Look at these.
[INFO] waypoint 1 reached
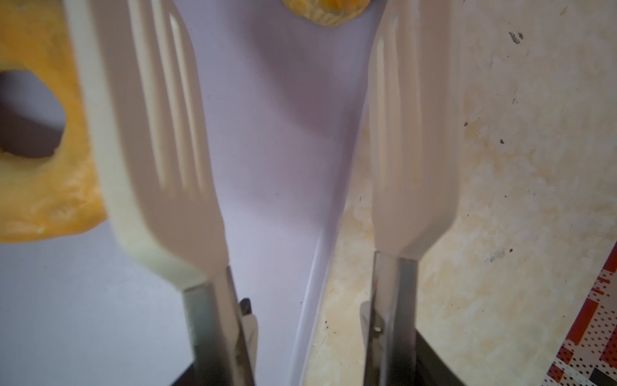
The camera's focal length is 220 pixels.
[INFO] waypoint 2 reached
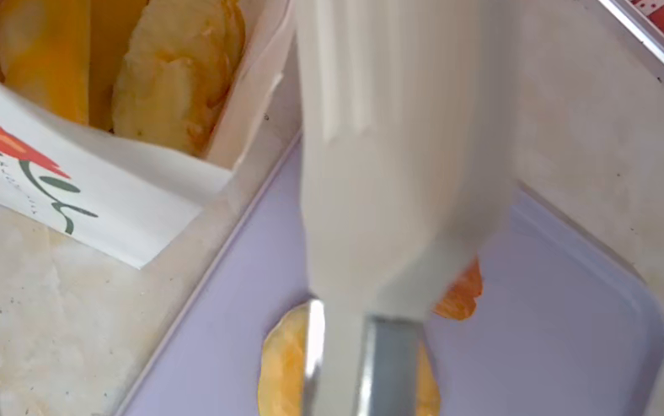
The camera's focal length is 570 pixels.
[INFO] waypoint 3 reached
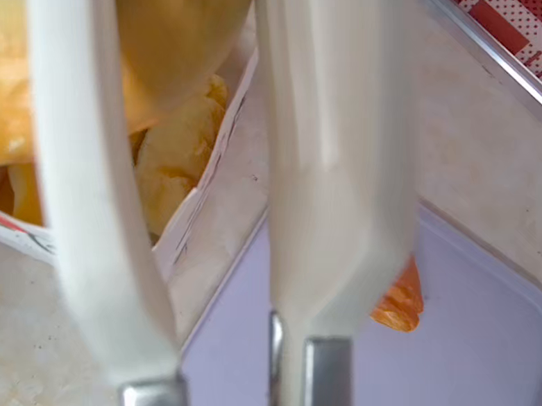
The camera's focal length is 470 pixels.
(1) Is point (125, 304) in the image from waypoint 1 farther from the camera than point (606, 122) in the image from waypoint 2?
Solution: no
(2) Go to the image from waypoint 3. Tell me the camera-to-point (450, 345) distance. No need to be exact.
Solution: 402mm
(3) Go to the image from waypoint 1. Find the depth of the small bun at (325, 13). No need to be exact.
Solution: 112mm
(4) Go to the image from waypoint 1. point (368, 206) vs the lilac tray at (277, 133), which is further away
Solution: point (368, 206)
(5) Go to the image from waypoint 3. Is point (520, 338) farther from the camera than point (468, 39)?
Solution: no
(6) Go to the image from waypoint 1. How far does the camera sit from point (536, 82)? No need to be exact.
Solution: 197mm
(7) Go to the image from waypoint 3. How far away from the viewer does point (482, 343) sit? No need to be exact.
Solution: 409mm
